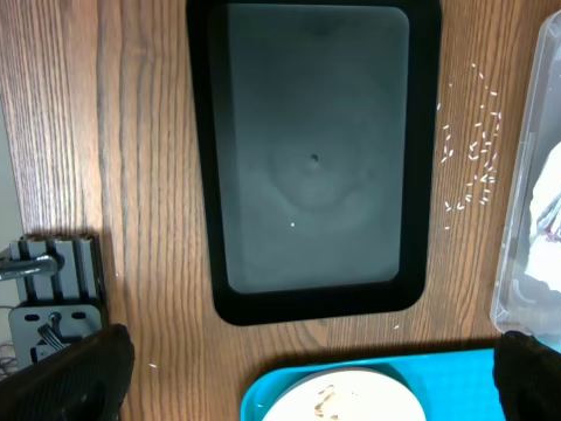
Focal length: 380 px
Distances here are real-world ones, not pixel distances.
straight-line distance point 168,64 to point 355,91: 15 cm.
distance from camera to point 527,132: 34 cm.
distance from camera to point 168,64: 31 cm.
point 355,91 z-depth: 32 cm.
